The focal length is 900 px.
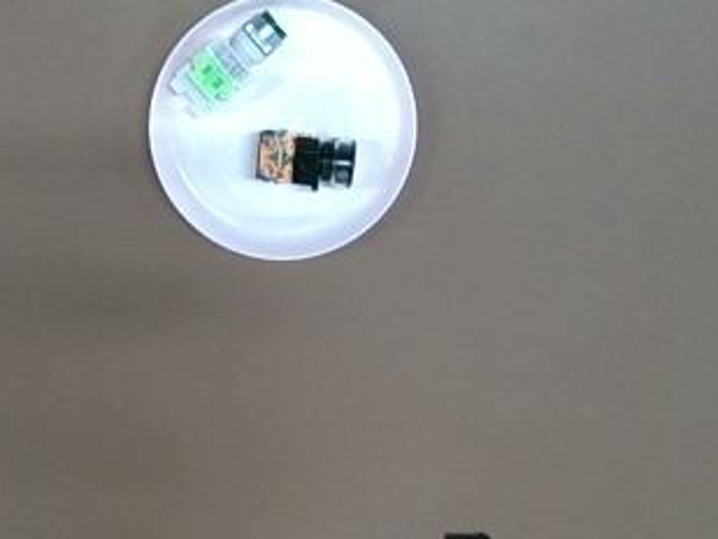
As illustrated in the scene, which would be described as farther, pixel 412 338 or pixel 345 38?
pixel 412 338

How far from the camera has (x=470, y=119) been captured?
64.1 centimetres

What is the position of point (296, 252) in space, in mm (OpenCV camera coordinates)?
(-46, -13, 640)

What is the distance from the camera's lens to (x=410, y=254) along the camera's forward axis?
0.661 metres

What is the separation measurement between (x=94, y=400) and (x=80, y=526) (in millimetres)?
106

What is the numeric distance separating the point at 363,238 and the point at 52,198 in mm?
227

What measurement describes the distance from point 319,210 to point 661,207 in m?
0.242

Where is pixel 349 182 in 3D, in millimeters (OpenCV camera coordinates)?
(-8, -61, 625)

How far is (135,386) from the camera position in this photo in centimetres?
66.6

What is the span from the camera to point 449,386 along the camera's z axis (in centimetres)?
68.7

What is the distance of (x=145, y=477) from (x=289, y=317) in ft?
0.556

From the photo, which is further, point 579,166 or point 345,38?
point 579,166

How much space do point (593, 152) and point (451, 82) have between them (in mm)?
112

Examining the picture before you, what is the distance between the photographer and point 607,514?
2.372ft

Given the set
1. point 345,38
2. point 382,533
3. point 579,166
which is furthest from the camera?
point 382,533

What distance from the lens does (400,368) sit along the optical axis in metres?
0.681

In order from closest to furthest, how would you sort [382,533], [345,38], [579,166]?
[345,38] → [579,166] → [382,533]

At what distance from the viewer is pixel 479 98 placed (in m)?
0.638

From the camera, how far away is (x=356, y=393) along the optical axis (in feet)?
2.239

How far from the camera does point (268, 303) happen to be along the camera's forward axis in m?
0.660

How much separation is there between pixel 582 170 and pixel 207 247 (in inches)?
10.66

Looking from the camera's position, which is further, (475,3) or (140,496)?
(140,496)

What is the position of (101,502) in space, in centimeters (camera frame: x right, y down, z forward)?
(-20.0, 18.2, 68.6)
